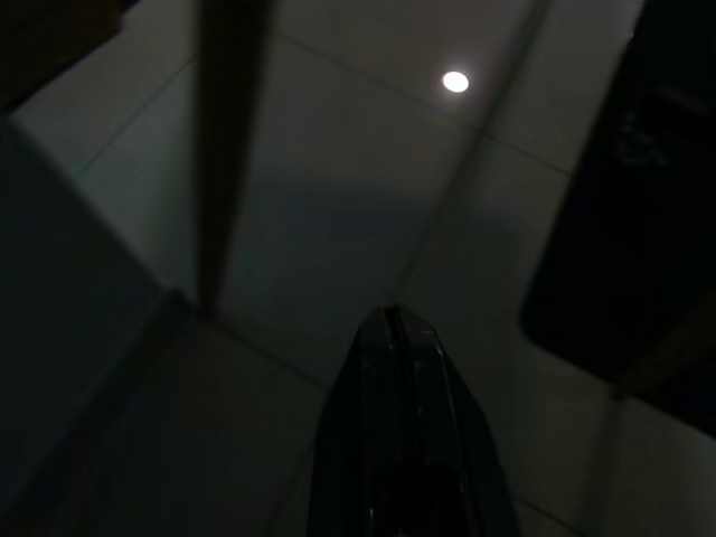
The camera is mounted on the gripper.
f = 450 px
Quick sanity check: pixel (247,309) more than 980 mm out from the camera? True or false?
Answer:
False
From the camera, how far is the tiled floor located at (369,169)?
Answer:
85.8 cm
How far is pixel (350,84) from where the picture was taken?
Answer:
92.0 cm
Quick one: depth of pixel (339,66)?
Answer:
93.2 cm
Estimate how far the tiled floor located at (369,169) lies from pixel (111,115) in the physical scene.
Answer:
49.2 cm
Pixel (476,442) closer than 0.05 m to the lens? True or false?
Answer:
False
